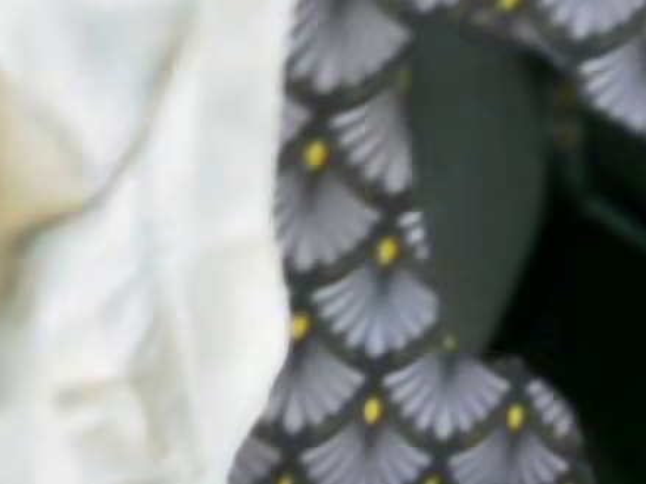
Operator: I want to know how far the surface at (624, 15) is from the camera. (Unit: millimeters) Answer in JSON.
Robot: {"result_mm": 188}
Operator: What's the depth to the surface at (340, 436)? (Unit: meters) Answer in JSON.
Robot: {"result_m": 0.199}
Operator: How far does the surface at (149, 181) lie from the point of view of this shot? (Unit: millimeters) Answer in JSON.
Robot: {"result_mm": 154}
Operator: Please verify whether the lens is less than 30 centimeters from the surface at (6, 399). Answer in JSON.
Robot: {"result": true}
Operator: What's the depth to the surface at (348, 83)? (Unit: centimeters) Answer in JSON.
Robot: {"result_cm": 17.0}
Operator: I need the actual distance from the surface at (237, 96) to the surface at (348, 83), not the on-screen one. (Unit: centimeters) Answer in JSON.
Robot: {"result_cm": 2.7}
